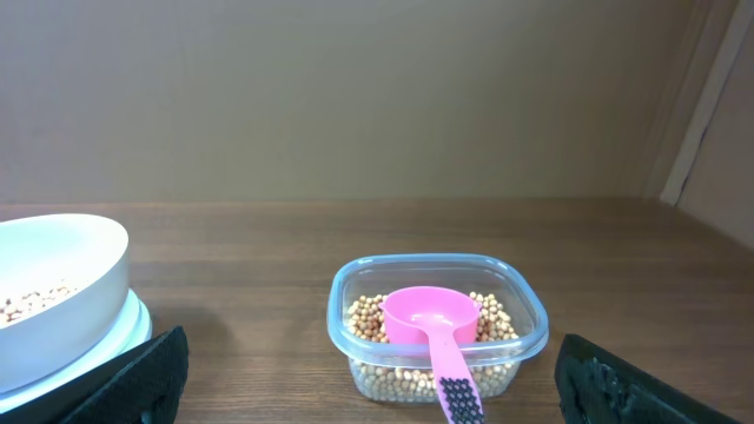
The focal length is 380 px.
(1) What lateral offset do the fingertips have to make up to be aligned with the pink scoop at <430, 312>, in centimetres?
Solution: right 4.7
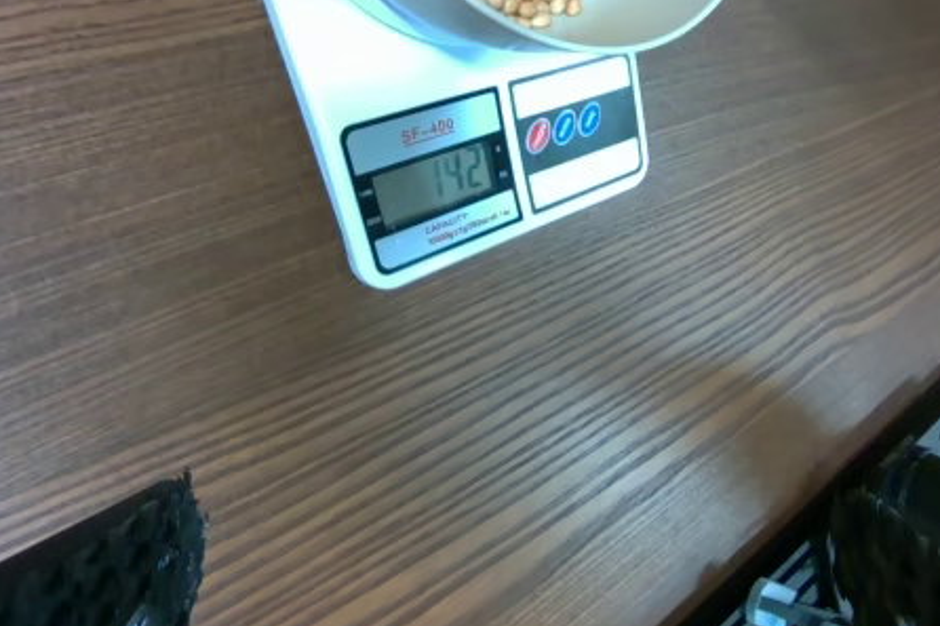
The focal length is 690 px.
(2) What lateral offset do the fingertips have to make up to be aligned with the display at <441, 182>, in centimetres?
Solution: left 3.5
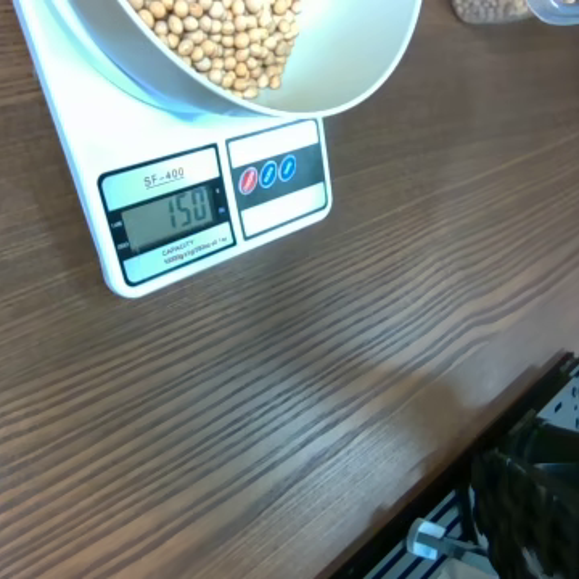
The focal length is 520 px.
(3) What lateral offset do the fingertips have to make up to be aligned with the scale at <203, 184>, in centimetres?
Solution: left 2.1
